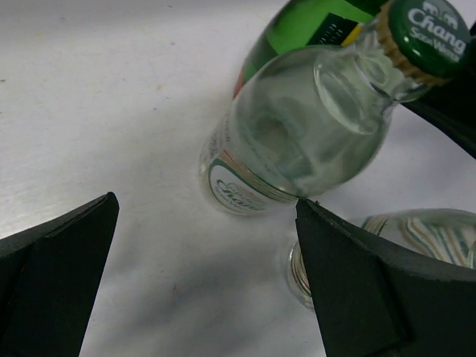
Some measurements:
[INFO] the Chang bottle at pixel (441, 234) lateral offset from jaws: 12.0 cm right.
